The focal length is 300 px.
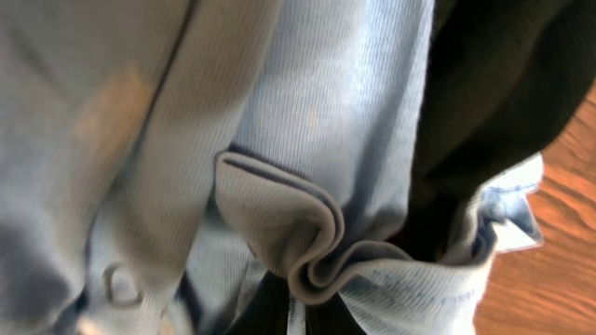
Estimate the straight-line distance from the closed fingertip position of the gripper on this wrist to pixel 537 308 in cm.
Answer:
14.1

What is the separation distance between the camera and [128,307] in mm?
76

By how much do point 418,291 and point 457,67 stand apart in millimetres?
61

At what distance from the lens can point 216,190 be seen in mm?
70

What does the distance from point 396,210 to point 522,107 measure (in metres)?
0.043

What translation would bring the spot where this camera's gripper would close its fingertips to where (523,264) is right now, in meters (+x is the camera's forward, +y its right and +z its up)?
(0.041, 0.103, -0.010)

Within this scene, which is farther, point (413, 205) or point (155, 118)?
point (413, 205)

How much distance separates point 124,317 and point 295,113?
68mm

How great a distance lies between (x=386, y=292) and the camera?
0.281 ft

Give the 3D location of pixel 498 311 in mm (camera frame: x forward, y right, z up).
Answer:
(152, 101, -73)

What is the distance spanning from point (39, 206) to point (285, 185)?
5.1cm

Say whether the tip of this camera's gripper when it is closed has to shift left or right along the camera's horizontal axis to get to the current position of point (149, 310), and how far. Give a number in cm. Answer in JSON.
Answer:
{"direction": "left", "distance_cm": 3.8}

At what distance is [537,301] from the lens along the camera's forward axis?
150 mm

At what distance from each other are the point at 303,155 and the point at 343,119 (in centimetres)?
1.3

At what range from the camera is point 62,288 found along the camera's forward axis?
0.069 metres

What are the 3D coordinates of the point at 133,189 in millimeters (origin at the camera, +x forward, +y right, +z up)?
(65, -36, -5)

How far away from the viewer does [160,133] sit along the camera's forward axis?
0.061m

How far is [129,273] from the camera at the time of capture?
0.072 meters

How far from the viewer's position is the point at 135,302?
7.6cm

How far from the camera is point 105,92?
0.057 meters

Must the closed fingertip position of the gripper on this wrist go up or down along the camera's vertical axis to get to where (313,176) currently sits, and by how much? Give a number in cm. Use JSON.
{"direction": "up", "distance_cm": 3.2}

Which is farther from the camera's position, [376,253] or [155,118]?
[376,253]

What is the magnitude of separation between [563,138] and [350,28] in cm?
9.4

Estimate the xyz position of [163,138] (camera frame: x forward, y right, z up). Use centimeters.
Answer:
(6.1, -2.7, 0.6)

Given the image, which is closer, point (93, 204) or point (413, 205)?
point (93, 204)
